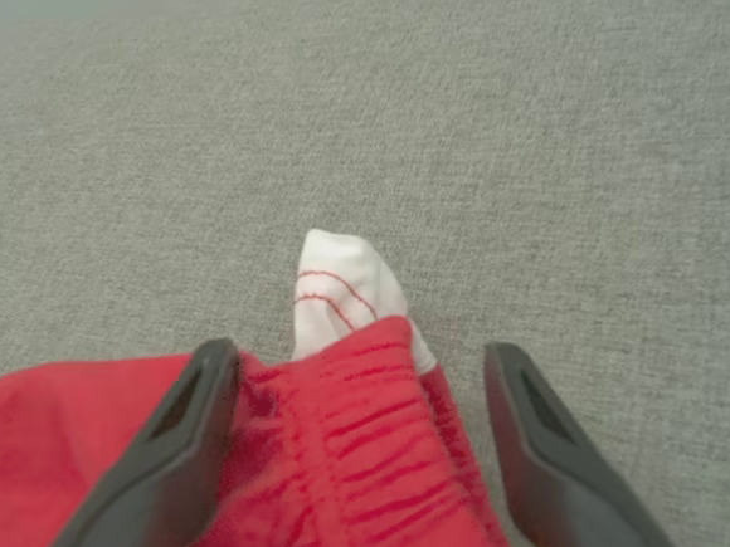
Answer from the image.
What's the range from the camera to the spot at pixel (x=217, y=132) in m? 0.236
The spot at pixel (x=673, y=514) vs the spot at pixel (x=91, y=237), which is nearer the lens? spot at pixel (x=673, y=514)
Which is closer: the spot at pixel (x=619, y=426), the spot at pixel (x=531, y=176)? spot at pixel (x=619, y=426)
